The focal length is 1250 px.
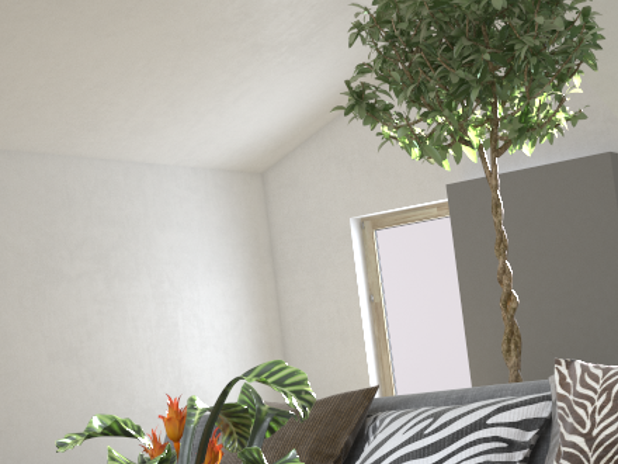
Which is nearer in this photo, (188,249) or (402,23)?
(402,23)

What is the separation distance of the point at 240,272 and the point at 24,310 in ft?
9.03

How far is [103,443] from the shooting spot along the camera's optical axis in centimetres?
1051

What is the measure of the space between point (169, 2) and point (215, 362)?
3.88m

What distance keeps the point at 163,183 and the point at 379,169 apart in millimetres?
2054

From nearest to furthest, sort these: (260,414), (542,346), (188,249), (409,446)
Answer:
(260,414), (409,446), (542,346), (188,249)

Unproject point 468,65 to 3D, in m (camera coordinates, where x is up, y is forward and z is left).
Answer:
(0.46, 3.47, -0.45)

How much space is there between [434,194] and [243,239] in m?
2.01

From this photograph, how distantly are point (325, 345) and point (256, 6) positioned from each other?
392cm

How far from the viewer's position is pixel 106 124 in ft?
34.5

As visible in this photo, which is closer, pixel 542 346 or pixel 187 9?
pixel 187 9

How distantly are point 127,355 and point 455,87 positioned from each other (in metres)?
7.91

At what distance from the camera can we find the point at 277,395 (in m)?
12.5

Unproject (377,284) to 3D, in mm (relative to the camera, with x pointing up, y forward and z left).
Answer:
(-521, 12275, -675)

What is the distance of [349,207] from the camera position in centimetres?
1226

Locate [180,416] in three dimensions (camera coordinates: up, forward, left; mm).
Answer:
(-225, 1527, 155)

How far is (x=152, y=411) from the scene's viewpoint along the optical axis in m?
11.0

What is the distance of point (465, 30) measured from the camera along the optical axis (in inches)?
141

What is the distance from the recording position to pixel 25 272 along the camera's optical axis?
10.2 metres

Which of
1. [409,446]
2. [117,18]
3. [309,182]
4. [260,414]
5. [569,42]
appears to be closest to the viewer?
[260,414]

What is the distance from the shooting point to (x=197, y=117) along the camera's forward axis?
36.4 feet

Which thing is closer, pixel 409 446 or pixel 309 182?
pixel 409 446

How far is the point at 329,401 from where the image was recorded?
3197mm
